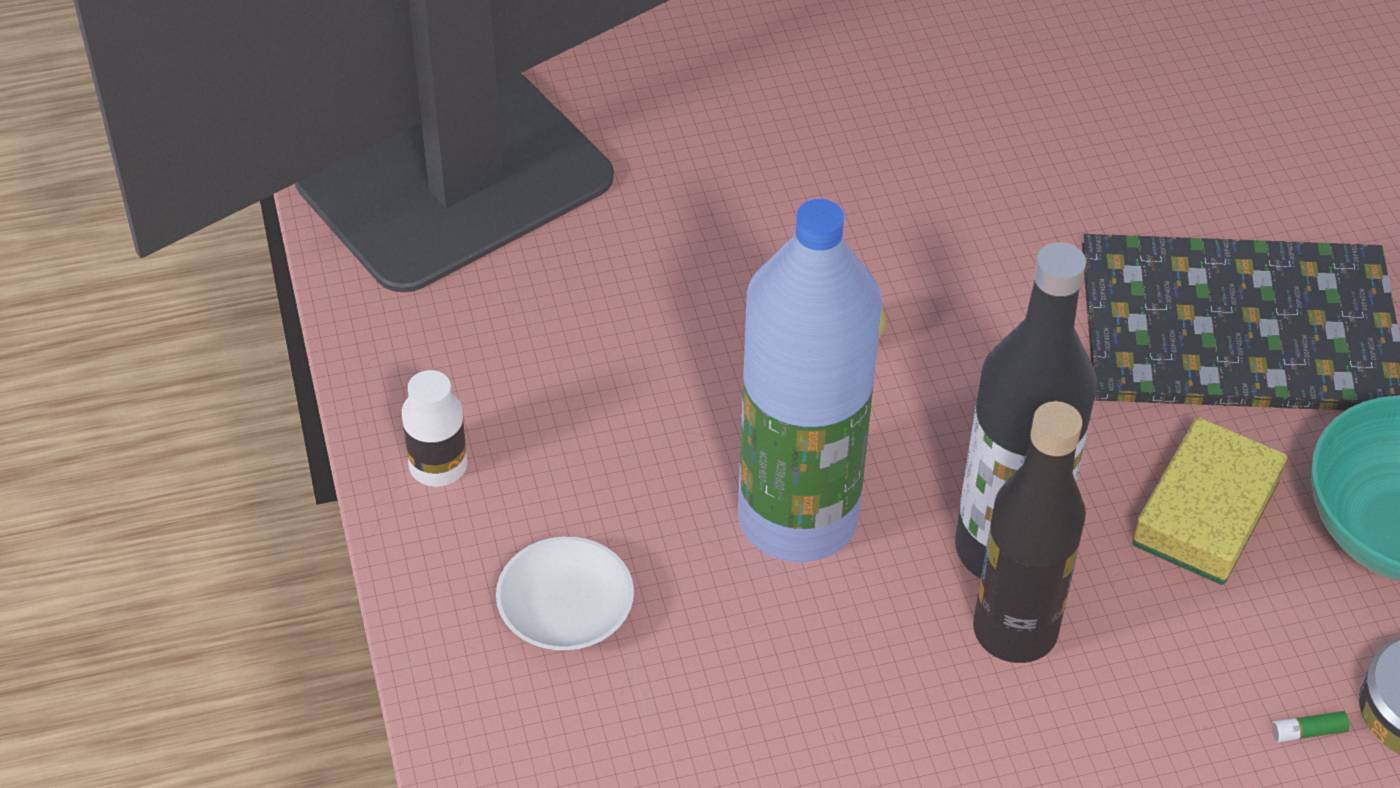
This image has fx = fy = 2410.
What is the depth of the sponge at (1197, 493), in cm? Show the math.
Actual span ~ 7.4 cm
Edges: (1163, 475), (1256, 524)
Span in the image = sqrt((1256 - 1163)**2 + (524 - 475)**2) = 105 px
Distance = focal length * actual span / span in the image = 2410 * 7.4 / 105 = 169.8 cm
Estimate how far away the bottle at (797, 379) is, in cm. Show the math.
Actual span ~ 8.6 cm
Edges: (743, 377), (873, 382)
Span in the image = sqrt((873 - 743)**2 + (382 - 377)**2) = 130 px
Distance = focal length * actual span / span in the image = 2410 * 8.6 / 130 = 159.4 cm
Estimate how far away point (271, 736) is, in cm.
235.7
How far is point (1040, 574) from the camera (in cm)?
158.3
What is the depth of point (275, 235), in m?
2.22
